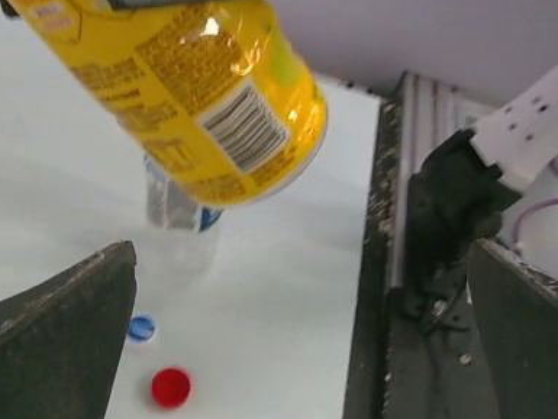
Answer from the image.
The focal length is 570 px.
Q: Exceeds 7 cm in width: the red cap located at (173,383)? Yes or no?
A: No.
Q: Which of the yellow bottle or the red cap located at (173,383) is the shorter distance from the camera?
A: The yellow bottle.
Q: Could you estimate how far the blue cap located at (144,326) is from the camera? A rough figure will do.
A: About 48 cm.
